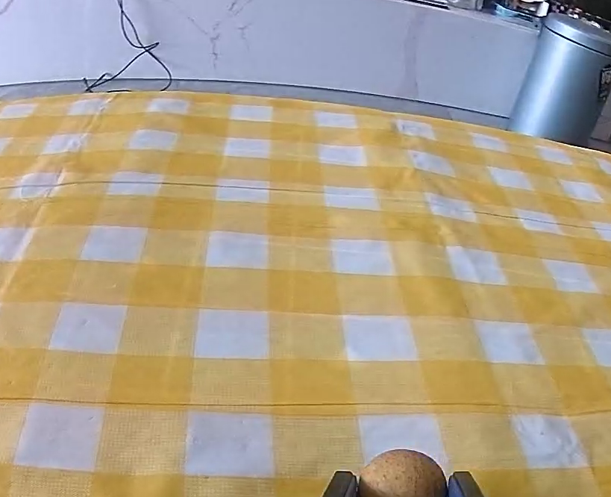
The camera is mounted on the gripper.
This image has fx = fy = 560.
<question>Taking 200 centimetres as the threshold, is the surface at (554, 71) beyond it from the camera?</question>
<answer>no</answer>
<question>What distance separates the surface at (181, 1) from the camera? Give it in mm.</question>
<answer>1412 millimetres</answer>
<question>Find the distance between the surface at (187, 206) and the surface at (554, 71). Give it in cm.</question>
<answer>137.4 centimetres</answer>
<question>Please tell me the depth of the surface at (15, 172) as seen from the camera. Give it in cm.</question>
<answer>31.4 centimetres</answer>
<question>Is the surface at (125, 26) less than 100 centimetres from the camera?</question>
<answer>no</answer>
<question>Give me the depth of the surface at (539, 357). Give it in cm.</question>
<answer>23.4 centimetres</answer>
